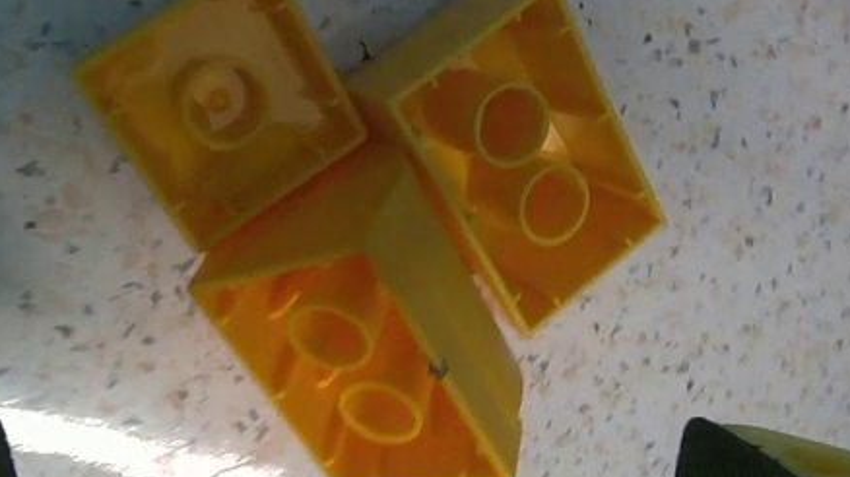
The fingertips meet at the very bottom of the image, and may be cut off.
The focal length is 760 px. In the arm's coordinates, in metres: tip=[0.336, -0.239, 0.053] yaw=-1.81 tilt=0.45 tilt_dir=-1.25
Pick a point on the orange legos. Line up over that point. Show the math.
Orange legos: at (363, 231)
Going straight down, the gripper lands at: (282, 370)
Error right in the picture ≈ 0.006 m
Error up in the picture ≈ 0.027 m
Picture right, in the arm's axes = (cos(yaw), sin(yaw)) = (cos(-1.81), sin(-1.81)) = (-0.237, -0.972)
Picture up, in the arm's axes = (-sin(yaw), cos(yaw)) = (0.972, -0.237)
Move = error right * picture right + error up * picture up = 0.006 * (-0.237, -0.972) + 0.027 * (0.972, -0.237) = (0.025, -0.012) m
Target = tip + move = (0.336, -0.239) + (0.025, -0.012) = (0.361, -0.251) m
Length of the move = sqrt(0.025^2 + (-0.012)^2) = 0.028 m
Lined up to begin with (within 0.02 m)? 0.028 >= 0.02, so no
